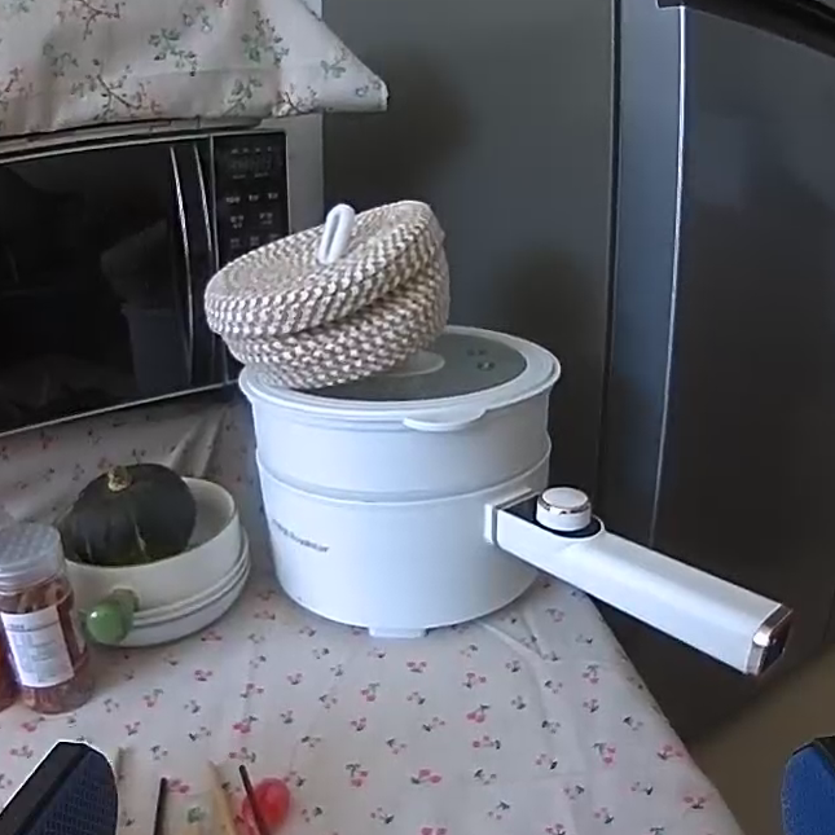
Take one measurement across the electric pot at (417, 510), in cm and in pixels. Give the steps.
Physical span ≈ 19.9 cm
Edge pixels: (504, 606), (531, 343)
Apparent span = sqrt((531 - 504)^2 + (606 - 343)^2) = 264 px
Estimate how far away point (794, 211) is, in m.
0.641
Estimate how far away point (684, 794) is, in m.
0.434
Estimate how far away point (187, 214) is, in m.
0.645
